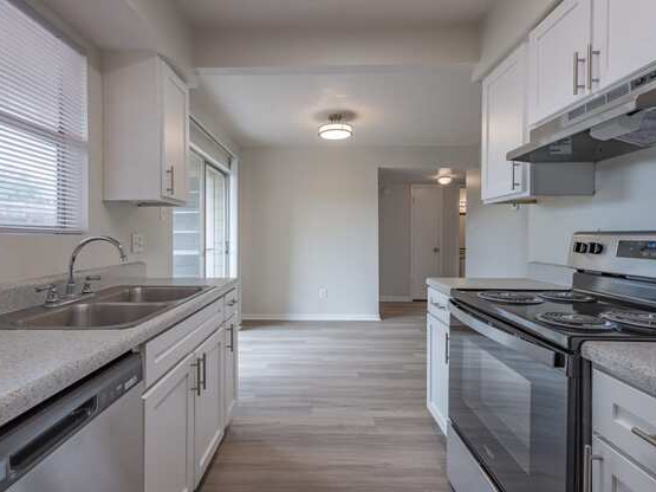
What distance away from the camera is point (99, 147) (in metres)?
2.05

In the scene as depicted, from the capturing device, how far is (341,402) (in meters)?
2.71

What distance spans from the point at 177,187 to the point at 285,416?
5.31ft

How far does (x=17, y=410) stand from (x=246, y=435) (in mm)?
1791

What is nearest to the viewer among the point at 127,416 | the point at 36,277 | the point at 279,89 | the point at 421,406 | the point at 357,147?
the point at 127,416

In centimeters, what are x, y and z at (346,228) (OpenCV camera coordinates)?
(27, -24, 533)

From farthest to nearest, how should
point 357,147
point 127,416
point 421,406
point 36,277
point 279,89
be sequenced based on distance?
1. point 357,147
2. point 279,89
3. point 421,406
4. point 36,277
5. point 127,416

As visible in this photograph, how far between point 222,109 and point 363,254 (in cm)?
264

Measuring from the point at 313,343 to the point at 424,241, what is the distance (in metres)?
3.70

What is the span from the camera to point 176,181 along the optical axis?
7.61 ft

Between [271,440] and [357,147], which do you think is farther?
[357,147]

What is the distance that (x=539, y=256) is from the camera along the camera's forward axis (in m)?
2.25

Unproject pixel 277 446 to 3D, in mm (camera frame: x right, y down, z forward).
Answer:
(-288, 1139, 2170)

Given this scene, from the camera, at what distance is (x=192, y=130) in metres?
3.51

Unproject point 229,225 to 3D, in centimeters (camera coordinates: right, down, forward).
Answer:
(-129, -27, 504)

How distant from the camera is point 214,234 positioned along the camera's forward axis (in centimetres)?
456

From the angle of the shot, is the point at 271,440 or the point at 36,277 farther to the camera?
the point at 271,440

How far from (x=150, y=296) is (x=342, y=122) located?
2893 mm

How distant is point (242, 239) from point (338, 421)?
3299mm

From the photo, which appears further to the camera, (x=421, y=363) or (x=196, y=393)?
(x=421, y=363)

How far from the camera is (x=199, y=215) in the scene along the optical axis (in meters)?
3.96

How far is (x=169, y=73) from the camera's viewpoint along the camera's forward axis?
2202mm

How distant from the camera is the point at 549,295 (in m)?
1.69
